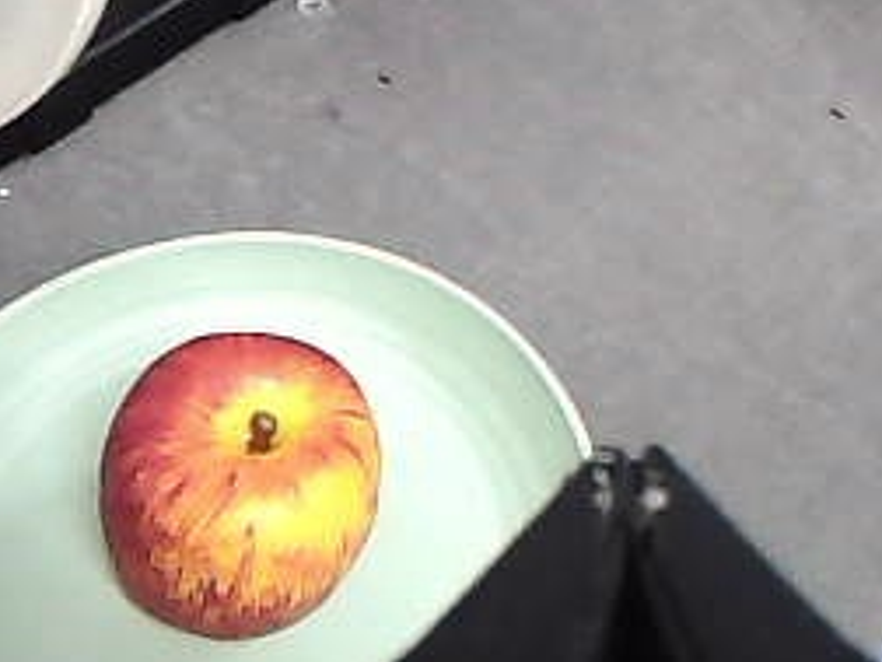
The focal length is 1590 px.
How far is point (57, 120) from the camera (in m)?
0.522
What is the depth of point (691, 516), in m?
0.116
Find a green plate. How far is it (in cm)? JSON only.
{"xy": [12, 565], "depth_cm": 43.3}
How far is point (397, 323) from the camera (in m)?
0.483
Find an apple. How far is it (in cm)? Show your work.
Location: (243, 481)
Opposite edges: (239, 334), (239, 639)
Size in the image = 639 - 334 = 305 px
Real size ~ 7.7 cm
Distance from the camera = focal length * real size / size in the image = 1590 * 7.7 / 305 = 40.1 cm
